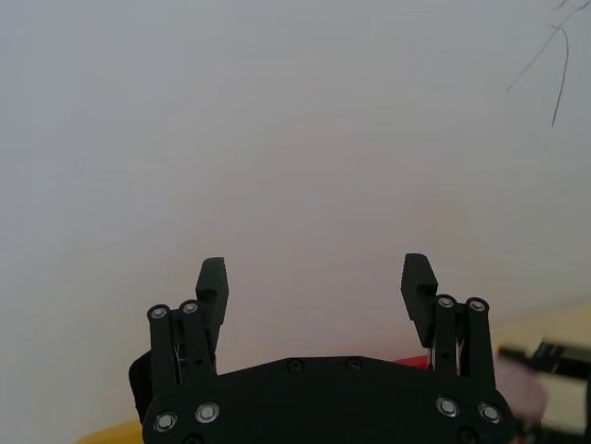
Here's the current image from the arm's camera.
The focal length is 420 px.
[INFO] direct distance the spot at (402, 404)–the spot at (84, 135) (millimetres): 308
[INFO] the spot at (528, 329) depth estimate (millimetres): 502
[INFO] distance from camera to the spot at (282, 101) (millimetres): 358
[INFO] closest to lens, the spot at (222, 11) or the spot at (402, 198): spot at (222, 11)
[INFO] sensor-to-spot at (84, 135) distance (millimetres): 319
[INFO] the spot at (21, 344) compared to the spot at (402, 404), nearer: spot at (402, 404)
